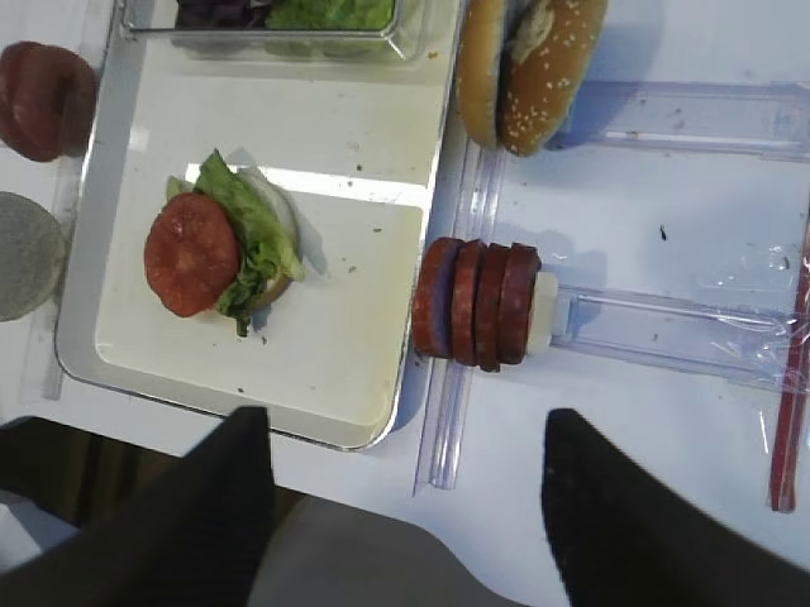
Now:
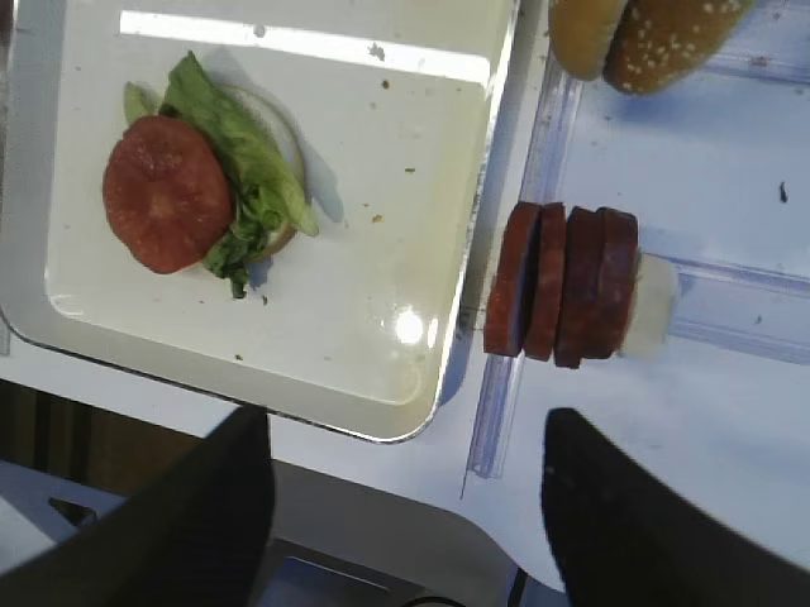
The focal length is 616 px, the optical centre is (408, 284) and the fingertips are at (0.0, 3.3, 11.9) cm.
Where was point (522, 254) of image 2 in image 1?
[440, 269]
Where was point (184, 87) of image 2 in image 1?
[209, 175]
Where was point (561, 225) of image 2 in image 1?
[474, 251]
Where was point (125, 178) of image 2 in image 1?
[161, 242]
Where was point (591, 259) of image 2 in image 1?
[496, 275]
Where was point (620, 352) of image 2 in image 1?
[527, 351]
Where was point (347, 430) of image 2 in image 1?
[320, 440]
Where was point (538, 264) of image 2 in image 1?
[455, 280]
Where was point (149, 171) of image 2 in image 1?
[179, 234]
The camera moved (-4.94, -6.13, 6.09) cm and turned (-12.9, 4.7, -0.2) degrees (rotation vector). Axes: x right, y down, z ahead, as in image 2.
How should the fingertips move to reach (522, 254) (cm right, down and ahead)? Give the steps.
Same point in image 1: (440, 269)
Lens distortion: small
With the camera's turn undone = (440, 269) rotated by (12.9, -4.7, 0.2) degrees = (390, 127)
Shift in x = 390 - 522 = -132 px
Pixels from centre = 390 - 408 = -18 px
Depth = (focal length · move right - pixels from centre · move ahead) / shift = (616 · (-4.94) - (-18) · 6.09) / (-132) = (-3043.04 - (-109.62)) / (-132) = -2933.42 / (-132) = 22.2 cm
Right of the camera = (x - centre x) · depth / focal length = (522 - 408) · 22.2 / 616 = 4.1 cm
Down from the camera = (y - centre y) · depth / focal length = (254 - 284) · 22.2 / 616 = -1.1 cm
From the fingertips = (right, down, depth) - fingertips = (4.1, -1.1, 22.2) - (0.0, 3.3, 11.9) = (4.1, -4.4, 10.3) cm
Between the fingers? no
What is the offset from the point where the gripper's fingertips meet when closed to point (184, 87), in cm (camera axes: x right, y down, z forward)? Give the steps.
Same point in image 1: (209, 175)
Lens distortion: small
With the camera's turn undone = (209, 175) rotated by (12.9, -4.7, 0.2) degrees = (136, 16)
Shift in y = 16 - 87 = -71 px
Pixels from centre = 16 - 284 = -268 px
Depth = (focal length · move down - pixels from centre · move ahead) / shift = (616 · (-6.13) - (-268) · 6.09) / (-71) = (-3776.08 - (-1632.12)) / (-71) = -2143.96 / (-71) = 30.2 cm
Right of the camera = (x - centre x) · depth / focal length = (184 - 408) · 30.2 / 616 = -11.0 cm
Down from the camera = (y - centre y) · depth / focal length = (87 - 284) · 30.2 / 616 = -9.7 cm
From the fingertips = (right, down, depth) - fingertips = (-11.0, -9.7, 30.2) - (0.0, 3.3, 11.9) = (-11.0, -13.0, 18.3) cm
Between the fingers? no
